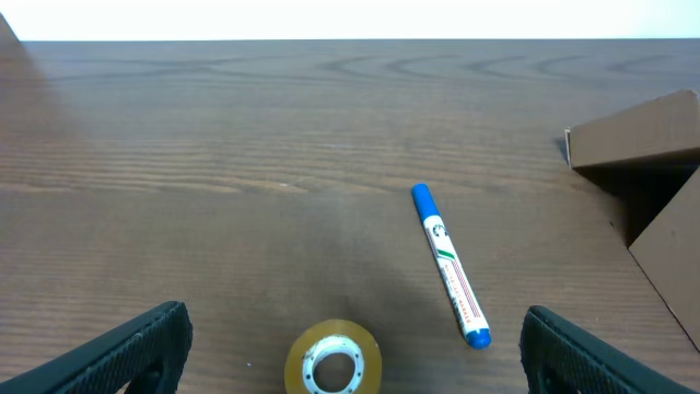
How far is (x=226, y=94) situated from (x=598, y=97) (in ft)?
1.513

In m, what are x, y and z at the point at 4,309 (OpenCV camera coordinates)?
(-0.245, 0.078, 0.249)

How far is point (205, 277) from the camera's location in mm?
265

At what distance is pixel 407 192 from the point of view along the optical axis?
0.324 meters

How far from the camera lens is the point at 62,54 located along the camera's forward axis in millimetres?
543

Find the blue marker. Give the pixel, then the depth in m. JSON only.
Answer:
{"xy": [448, 268], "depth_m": 0.253}

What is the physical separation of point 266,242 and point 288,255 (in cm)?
2.4

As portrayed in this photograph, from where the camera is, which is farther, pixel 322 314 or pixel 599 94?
pixel 599 94

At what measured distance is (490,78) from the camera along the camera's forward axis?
0.467m

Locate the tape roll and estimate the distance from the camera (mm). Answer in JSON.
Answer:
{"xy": [333, 367], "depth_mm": 217}

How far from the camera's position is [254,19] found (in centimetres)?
54.8

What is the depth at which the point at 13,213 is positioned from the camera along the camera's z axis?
312mm

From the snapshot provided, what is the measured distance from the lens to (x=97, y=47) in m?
0.560

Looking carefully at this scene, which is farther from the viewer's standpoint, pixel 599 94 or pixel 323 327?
pixel 599 94

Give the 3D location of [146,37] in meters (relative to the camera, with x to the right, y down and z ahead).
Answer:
(-0.337, -0.261, 0.572)

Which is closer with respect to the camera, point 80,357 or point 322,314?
point 80,357

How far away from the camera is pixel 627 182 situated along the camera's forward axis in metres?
0.328

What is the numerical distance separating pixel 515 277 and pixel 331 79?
33.6 centimetres

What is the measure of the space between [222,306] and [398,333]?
4.84 inches
